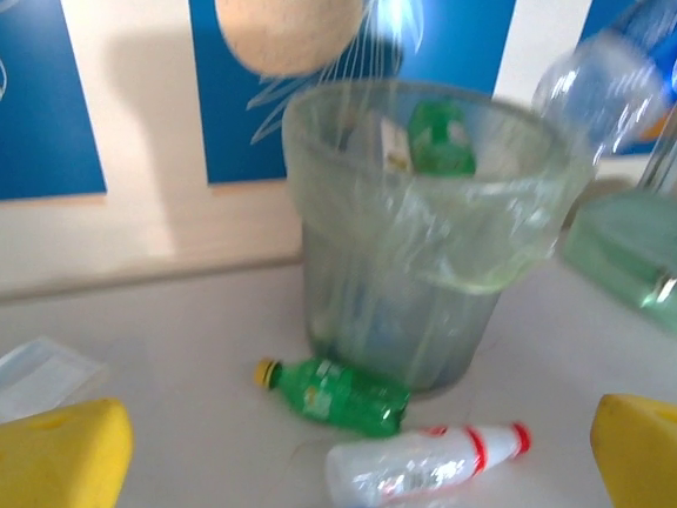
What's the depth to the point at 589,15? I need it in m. 0.641m
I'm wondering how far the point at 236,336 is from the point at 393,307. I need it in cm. 23.8cm
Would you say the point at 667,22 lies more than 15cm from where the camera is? Yes
